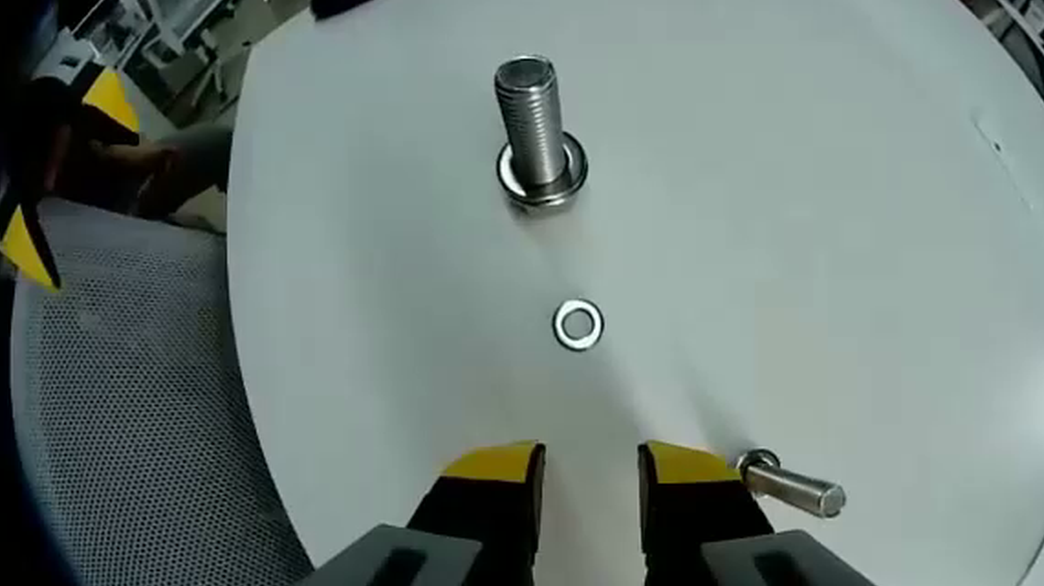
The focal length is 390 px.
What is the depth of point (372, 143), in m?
0.180
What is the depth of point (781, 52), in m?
0.199
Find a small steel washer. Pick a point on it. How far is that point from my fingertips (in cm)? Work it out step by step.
Where the fingertips would meet: pixel (608, 434), depth ≈ 12.8 cm
Small steel washer: pixel (576, 343), depth ≈ 14.3 cm
Ahead = object depth - fingertip depth = 14.3 - 12.8 = 1.5 cm
Right of the fingertips ≈ -1.2 cm
Down from the fingertips ≈ -3.0 cm
Straight-line distance = √(ahead² + right² + down²) = √(1.5² + (-1.2)² + (-3.0)²) = 3.6 cm
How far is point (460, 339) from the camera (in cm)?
14.5
